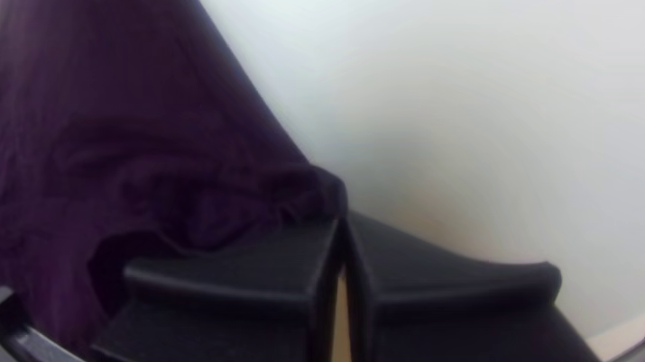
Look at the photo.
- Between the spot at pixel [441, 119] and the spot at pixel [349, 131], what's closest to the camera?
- The spot at pixel [441, 119].
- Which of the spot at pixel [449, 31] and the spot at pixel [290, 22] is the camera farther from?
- The spot at pixel [290, 22].
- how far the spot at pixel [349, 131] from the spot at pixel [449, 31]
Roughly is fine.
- 27 cm.
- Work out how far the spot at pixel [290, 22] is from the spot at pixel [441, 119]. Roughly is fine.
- 35 cm.
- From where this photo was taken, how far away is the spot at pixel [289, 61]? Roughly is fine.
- 60 cm.
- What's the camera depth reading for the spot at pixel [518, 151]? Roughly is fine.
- 43 cm.
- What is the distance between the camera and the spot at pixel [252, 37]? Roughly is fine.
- 63 cm.
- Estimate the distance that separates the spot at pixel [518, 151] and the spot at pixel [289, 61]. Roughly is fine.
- 47 cm.
